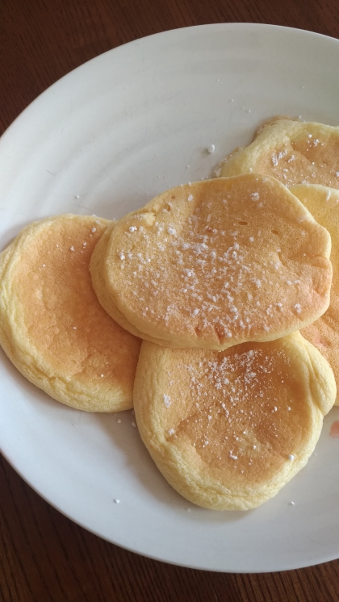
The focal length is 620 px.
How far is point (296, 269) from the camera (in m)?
0.29
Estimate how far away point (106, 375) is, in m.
0.30
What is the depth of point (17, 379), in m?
0.32
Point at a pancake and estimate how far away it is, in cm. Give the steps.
Pixel: (215, 265)
Edge pixels: (92, 278), (329, 252)
Span in the image = √((329 − 92)² + (278 − 252)²) = 238 px
True span ≈ 11.3 cm
Distance from the camera = focal length × true span / span in the image = 620 × 11.3 / 238 = 29.4 cm
